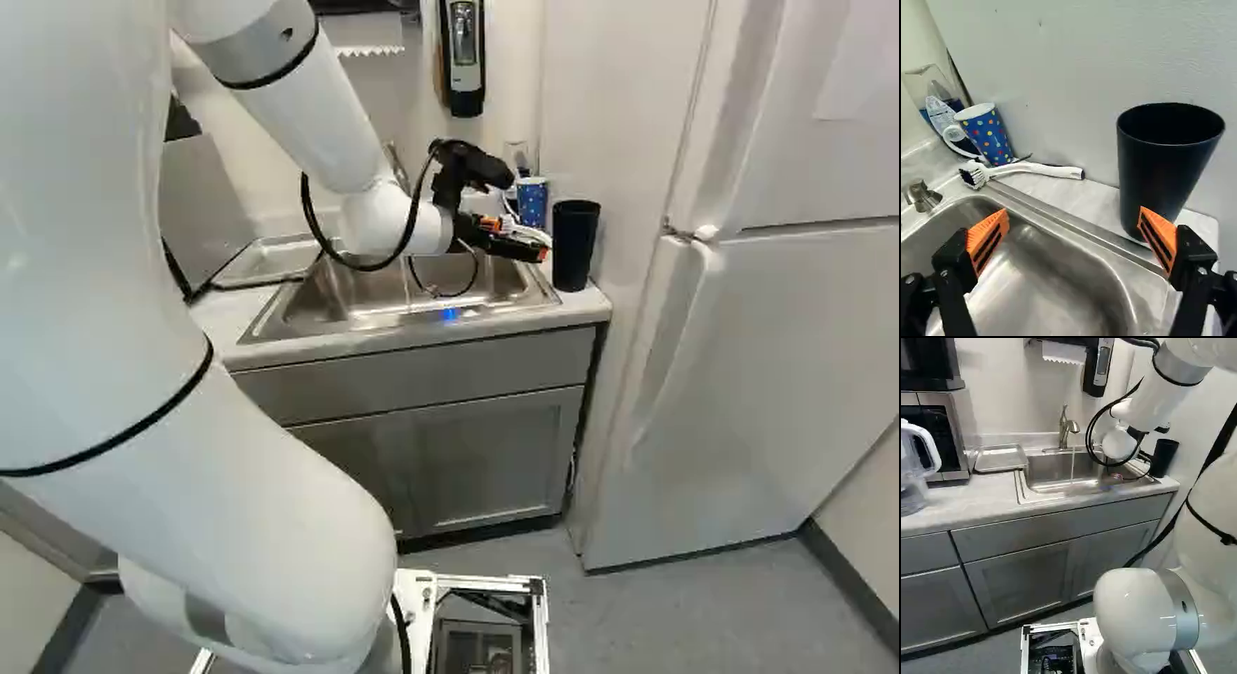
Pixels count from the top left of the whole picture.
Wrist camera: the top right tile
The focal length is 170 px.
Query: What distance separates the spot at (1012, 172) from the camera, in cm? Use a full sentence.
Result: From where the picture was taken, the spot at (1012, 172) is about 41.2cm away.
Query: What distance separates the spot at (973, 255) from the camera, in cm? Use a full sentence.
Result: From where the picture was taken, the spot at (973, 255) is about 11.9cm away.
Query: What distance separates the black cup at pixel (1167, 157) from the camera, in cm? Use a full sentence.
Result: From where the picture was taken, the black cup at pixel (1167, 157) is about 13.0cm away.
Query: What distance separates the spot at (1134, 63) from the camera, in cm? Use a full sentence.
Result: From where the picture was taken, the spot at (1134, 63) is about 19.4cm away.
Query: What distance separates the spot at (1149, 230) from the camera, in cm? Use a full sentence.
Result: From where the picture was taken, the spot at (1149, 230) is about 15.3cm away.
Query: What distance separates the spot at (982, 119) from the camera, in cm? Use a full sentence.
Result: From where the picture was taken, the spot at (982, 119) is about 35.5cm away.
